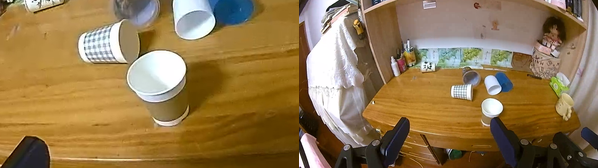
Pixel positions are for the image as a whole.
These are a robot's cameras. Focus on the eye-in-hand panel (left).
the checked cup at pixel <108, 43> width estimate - 61 mm.
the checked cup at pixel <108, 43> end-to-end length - 102 mm.
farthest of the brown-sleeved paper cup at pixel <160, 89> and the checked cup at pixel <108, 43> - The checked cup.
